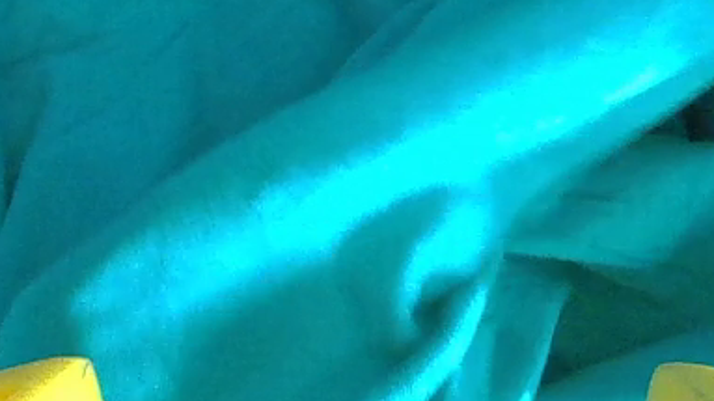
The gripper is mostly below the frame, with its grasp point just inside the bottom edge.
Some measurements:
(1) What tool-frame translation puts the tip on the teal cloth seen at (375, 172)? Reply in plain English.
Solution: To land the fingertips on the teal cloth, translate the gripper 0.0 cm to the right, 1.5 cm up and 3.2 cm forward.
